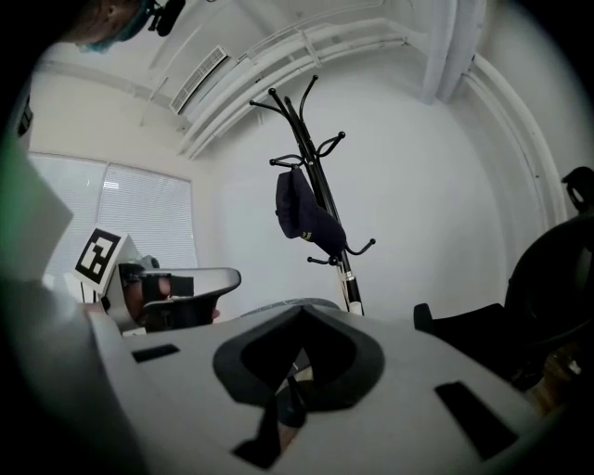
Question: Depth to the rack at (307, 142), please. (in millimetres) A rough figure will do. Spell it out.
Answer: Four hundred seventeen millimetres.

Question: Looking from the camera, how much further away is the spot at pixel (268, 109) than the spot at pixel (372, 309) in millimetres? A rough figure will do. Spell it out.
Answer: Four hundred sixty-five millimetres.

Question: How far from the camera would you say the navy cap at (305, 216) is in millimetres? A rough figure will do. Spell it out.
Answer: Three hundred forty millimetres.

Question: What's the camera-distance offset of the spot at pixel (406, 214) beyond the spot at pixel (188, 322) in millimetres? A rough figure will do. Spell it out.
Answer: Seven hundred two millimetres.

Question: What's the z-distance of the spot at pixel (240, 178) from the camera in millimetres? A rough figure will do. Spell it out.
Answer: One thousand four hundred ninety-seven millimetres.

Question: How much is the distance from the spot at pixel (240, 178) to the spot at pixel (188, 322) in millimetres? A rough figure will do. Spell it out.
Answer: One thousand six hundred seventy-five millimetres.

